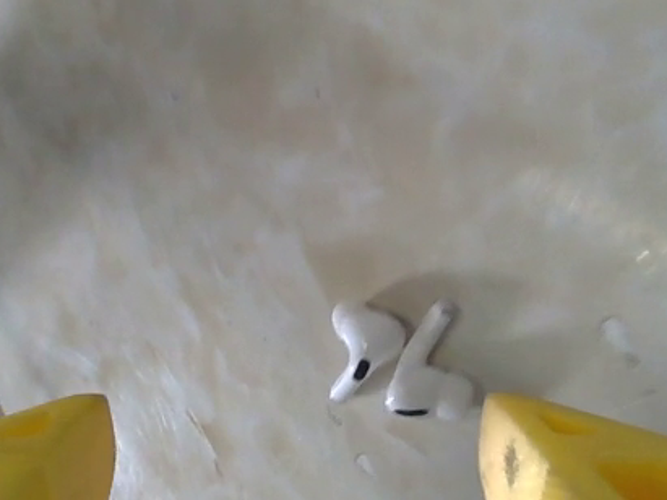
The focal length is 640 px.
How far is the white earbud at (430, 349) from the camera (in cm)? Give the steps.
Actual size ≈ 2.8 cm
Edge pixels: (430, 310), (430, 414)
Size in pixels = 414 - 310 = 104 px
Distance = focal length × actual size / size in pixels = 640 × 2.8 / 104 = 17.2 cm
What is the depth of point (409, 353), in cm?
17.9
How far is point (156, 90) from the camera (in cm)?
26.3
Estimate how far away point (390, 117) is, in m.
0.197
